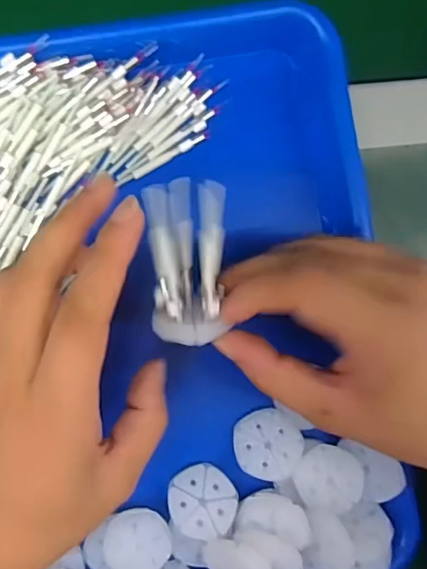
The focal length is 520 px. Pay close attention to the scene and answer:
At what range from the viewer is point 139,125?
29.1 centimetres

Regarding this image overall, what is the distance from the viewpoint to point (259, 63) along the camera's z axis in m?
0.30

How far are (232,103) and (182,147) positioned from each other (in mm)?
39

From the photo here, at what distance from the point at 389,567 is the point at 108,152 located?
27.8 cm

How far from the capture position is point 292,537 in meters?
0.30

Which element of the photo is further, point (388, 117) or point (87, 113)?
point (388, 117)

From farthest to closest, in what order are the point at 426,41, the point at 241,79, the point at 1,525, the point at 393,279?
the point at 426,41 > the point at 241,79 > the point at 393,279 > the point at 1,525

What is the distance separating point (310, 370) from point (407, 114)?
0.675ft

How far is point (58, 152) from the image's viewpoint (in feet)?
0.91

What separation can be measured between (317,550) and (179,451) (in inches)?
3.62

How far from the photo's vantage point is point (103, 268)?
0.645ft

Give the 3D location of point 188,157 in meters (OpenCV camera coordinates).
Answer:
(-0.017, -0.076, 0.304)

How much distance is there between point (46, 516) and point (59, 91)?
21.0cm

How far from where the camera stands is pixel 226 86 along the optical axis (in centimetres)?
30.1

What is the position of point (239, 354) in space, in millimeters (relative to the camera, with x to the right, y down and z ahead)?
(10, 33, 252)

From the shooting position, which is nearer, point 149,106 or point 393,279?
point 393,279

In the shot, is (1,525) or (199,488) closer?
(1,525)

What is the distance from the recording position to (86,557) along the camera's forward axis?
301mm

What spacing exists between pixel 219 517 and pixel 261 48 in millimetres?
267

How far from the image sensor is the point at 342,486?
1.027ft

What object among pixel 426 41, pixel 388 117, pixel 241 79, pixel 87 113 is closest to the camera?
pixel 87 113

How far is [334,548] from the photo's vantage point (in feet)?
1.00

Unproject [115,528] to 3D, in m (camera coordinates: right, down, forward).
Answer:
(-0.057, 0.136, 0.294)
